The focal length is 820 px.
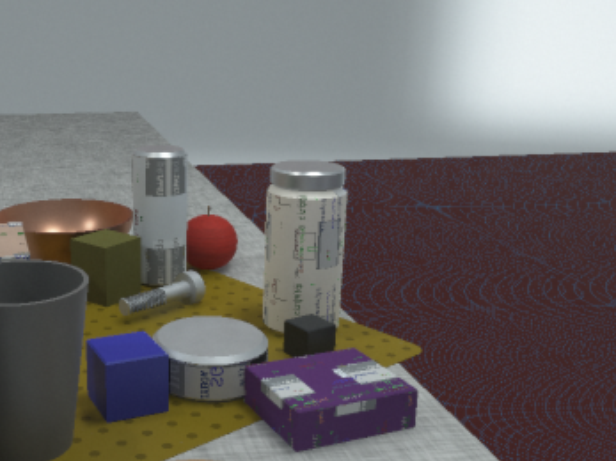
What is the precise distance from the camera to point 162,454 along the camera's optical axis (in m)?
0.496

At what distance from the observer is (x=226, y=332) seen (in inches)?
23.69

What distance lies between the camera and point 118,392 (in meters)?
0.524

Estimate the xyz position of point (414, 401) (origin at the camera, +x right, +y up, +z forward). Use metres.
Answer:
(0.067, -0.111, 0.550)

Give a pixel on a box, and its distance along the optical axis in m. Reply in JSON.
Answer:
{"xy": [329, 398], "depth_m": 0.527}

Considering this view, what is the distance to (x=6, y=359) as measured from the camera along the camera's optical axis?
0.440 meters

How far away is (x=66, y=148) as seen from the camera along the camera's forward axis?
154.7 cm

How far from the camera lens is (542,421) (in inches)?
85.02

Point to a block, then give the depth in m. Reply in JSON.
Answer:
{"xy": [308, 335], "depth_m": 0.633}

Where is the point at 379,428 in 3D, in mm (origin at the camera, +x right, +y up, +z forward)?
(44, -127, 541)

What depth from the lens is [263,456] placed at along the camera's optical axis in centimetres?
50.6

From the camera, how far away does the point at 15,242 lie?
0.628 m
